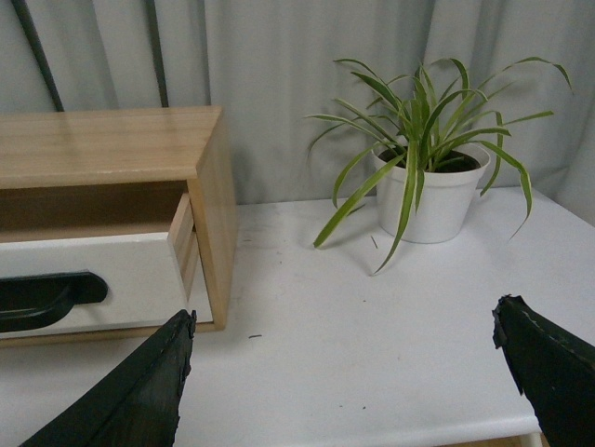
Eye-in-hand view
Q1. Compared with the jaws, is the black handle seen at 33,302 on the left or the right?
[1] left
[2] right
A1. 1

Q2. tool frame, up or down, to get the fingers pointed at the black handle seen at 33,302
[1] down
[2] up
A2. 1

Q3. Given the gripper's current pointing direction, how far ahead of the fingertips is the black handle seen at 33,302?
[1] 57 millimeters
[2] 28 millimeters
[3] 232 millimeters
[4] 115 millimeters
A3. 4

